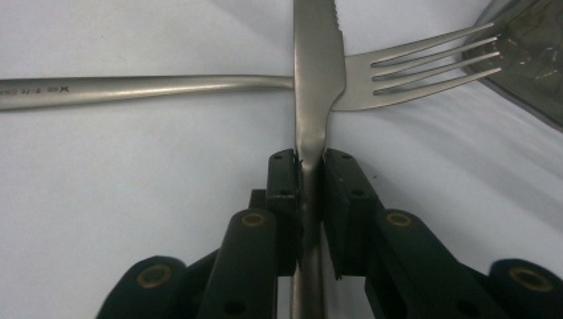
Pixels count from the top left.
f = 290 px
What is the Euclidean distance between the steel knife at pixel (316,73) and the steel fork at pixel (198,83), in cm? Digits only.
Answer: 4.8
Please tell me the depth of the point at (356,81) as seen from the camera. (Unit: cm) Digits only.
Answer: 11.0
What is the direct line distance between the point at (146,33) and the point at (64,138), in cm? Digits only.
Answer: 5.4
Determine the distance from the point at (308,68) to the point at (152,116). (Unit: cm) Digits only.
Answer: 6.5
Is the point at (21,19) at a shallower depth than the steel knife at pixel (316,73)?
Answer: no
From the viewpoint of this shot, is the steel fork at pixel (198,83) under 7.1 centimeters away?
Answer: no
